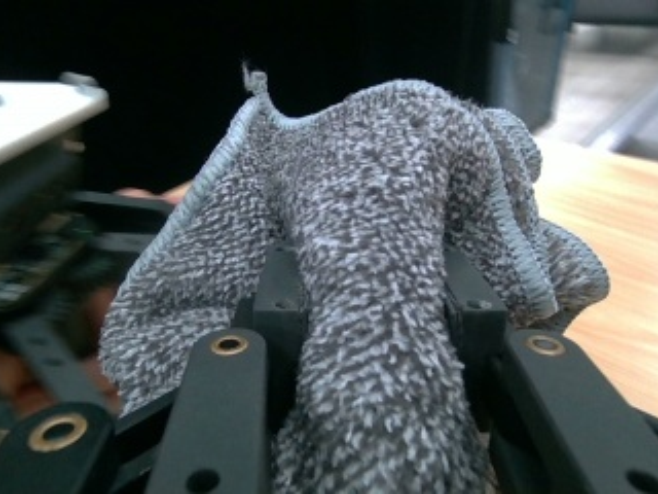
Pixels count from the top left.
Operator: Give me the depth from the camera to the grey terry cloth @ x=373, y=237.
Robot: 7.9cm
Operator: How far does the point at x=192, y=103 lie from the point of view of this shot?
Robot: 102.4cm
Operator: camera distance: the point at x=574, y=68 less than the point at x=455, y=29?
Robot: No
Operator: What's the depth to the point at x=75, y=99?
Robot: 13.9cm
